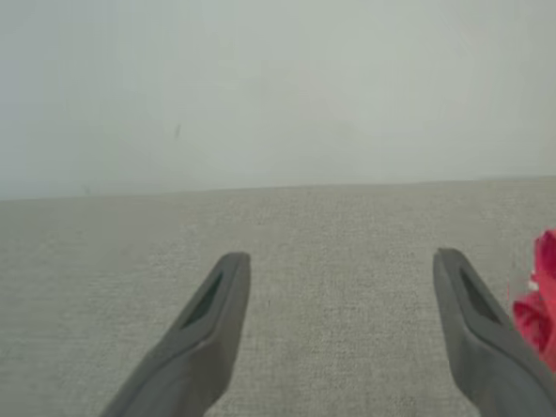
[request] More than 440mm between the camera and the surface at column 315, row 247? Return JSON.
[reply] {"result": false}
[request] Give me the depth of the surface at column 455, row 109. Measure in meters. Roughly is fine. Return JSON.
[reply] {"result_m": 0.50}
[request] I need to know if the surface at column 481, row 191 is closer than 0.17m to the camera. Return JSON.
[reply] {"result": false}
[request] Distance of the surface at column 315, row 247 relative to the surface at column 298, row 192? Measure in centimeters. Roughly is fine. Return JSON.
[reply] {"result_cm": 9}
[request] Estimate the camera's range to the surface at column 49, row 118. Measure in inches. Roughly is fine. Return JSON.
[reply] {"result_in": 22}
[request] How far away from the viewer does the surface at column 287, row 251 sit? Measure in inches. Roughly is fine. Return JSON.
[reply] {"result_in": 11}
